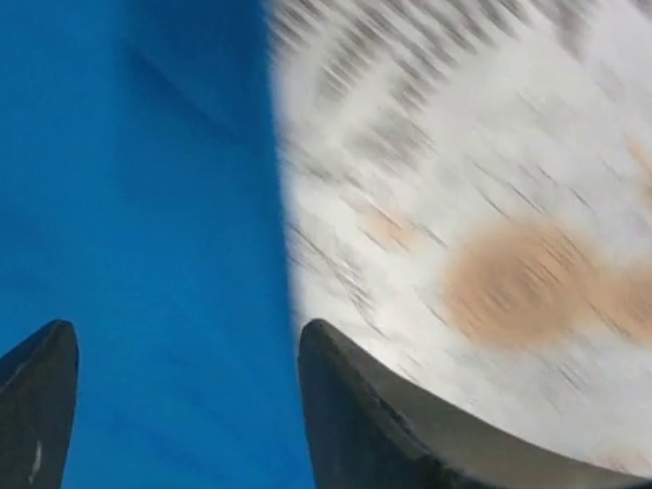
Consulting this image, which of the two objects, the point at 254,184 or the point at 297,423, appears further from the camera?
the point at 297,423

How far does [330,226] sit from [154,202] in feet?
0.187

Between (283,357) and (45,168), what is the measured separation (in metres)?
0.104

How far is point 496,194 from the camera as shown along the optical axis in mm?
220

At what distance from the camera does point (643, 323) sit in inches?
9.29

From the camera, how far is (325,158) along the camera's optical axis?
21.8 centimetres

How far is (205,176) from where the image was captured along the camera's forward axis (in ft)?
0.718

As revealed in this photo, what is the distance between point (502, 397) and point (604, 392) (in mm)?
31

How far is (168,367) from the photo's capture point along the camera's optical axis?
0.819 feet

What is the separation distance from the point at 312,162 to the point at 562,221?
2.98 inches

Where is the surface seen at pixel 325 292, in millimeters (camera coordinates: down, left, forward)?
(16, 1, 238)

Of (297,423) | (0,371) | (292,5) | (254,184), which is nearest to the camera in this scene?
(0,371)

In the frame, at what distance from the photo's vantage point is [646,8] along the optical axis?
197 mm

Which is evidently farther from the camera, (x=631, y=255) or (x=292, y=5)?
(x=631, y=255)

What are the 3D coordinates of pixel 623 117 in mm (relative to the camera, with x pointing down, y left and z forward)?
(-35, -79, 209)

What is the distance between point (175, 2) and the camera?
19.7 cm

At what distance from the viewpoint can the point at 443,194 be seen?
0.725 ft

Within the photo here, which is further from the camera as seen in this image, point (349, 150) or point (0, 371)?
point (349, 150)

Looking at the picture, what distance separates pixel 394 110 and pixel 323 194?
3.3cm

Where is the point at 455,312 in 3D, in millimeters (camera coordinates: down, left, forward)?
(22, -40, 238)

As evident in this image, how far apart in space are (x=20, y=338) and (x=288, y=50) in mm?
146

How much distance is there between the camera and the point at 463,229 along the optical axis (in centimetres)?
22.6

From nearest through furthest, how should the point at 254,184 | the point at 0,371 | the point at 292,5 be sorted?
the point at 0,371
the point at 292,5
the point at 254,184
